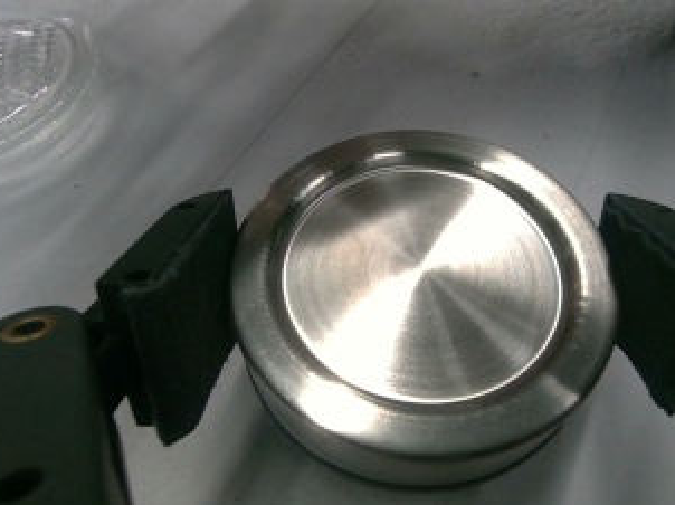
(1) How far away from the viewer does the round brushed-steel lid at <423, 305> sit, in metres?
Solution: 0.084 m
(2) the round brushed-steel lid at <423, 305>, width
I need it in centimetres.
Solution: 6.7 cm
